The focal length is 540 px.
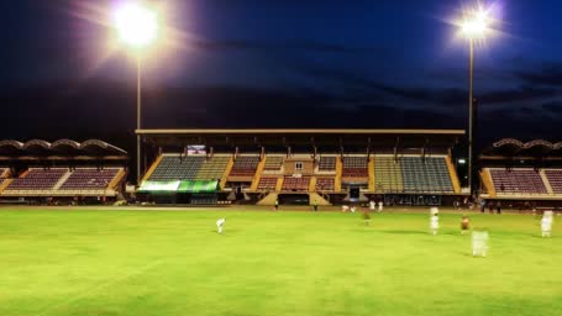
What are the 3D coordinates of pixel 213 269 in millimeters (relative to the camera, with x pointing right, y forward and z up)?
(-2616, 21059, -4324)

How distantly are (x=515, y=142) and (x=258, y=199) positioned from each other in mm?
36950

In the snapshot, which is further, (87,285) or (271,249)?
(271,249)

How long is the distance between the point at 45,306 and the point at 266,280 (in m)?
6.89

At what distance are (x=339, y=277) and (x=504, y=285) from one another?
561 cm

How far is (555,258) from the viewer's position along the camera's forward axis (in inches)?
941

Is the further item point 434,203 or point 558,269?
point 434,203

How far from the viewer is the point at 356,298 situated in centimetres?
1604

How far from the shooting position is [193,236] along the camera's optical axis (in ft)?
112

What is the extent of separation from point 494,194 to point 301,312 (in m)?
65.6

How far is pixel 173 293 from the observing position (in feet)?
55.3

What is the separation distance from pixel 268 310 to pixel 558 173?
74895 millimetres

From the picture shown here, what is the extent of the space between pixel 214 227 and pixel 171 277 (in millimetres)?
21048

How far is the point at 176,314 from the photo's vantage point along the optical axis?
565 inches

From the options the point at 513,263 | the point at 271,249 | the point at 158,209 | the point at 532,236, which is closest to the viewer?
the point at 513,263

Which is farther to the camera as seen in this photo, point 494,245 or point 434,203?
point 434,203

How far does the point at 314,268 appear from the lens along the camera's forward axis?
21.2 m

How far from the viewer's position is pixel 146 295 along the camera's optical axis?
16.6 metres

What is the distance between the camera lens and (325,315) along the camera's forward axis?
46.4ft

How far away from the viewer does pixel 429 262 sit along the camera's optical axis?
74.2 feet

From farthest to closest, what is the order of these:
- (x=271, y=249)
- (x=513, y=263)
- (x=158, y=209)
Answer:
(x=158, y=209) → (x=271, y=249) → (x=513, y=263)

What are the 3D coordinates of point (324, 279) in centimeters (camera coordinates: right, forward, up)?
(152, 1891, -426)

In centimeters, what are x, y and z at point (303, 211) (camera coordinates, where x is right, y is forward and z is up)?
(257, 6242, -620)
